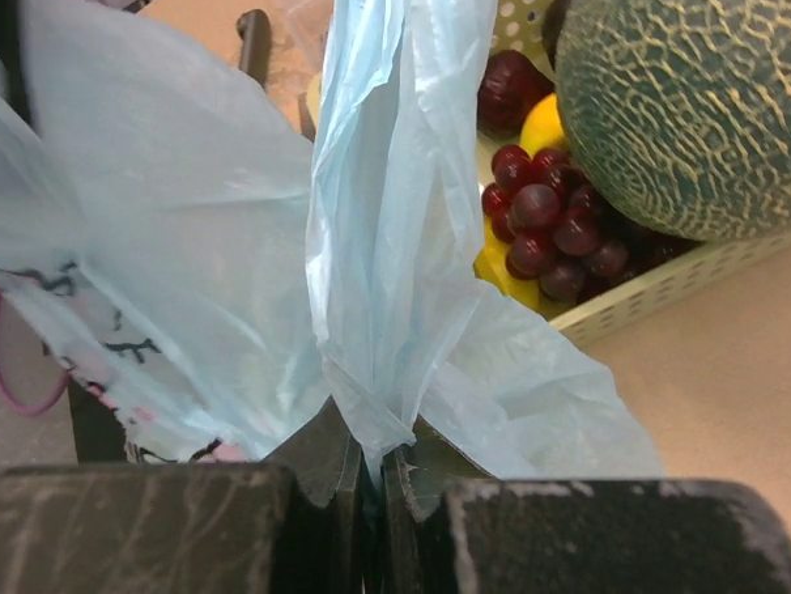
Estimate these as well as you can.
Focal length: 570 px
Q1. what's the side-to-side gap from the fingers to the red fruit at (575,230)
A1. 3.4 inches to the right

Q2. what's the side-to-side gap from the fingers to the basket at (514,30)
A2. 3.5 inches to the right

Q3. what's the side-to-side gap from the fingers to the melon at (741,69)
A3. 3.9 inches to the right

Q4. Would the hand remain short of the melon at (741,69) following a 6 inches forward move along its axis? Reply YES or NO.
A4. NO

Q5. would 15 inches of forward travel leave the gripper short of the basket at (514,30)
Reply YES or NO.
A5. NO

